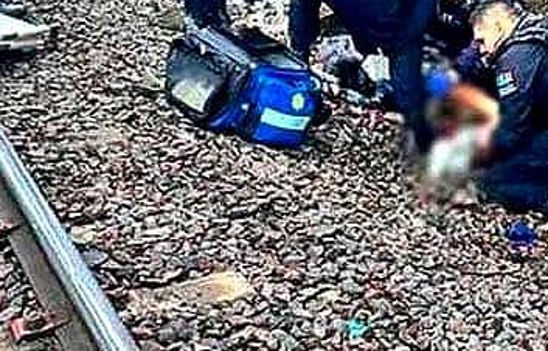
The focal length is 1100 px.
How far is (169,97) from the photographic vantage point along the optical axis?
5214 mm

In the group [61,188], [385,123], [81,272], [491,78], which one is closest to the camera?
[491,78]

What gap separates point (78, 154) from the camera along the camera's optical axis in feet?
15.0

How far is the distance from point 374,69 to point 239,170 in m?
1.22

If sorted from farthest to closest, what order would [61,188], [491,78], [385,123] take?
[385,123], [61,188], [491,78]

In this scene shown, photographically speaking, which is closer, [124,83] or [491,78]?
[491,78]

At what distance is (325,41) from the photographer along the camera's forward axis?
6.24m

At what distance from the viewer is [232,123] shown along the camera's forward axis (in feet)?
16.4

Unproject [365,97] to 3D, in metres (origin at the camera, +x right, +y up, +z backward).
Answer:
(0.46, 0.39, -5.56)

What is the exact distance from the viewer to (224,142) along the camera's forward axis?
16.2 feet

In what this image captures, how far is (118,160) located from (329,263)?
3.68 ft

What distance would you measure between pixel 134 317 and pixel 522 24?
6.82ft

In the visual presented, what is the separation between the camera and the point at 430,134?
4.58 feet

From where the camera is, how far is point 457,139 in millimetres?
1178

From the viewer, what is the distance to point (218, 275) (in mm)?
3806

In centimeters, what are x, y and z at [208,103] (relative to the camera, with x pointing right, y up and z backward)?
(-30, 33, -500)

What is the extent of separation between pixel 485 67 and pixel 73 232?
1994mm

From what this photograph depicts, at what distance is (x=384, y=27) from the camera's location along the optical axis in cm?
467

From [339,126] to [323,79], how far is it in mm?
458

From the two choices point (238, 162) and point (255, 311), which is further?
point (238, 162)

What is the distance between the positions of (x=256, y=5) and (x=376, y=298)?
3.65 meters

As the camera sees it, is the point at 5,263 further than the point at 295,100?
No

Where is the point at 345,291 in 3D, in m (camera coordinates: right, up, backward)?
(0.24, -0.39, -3.77)
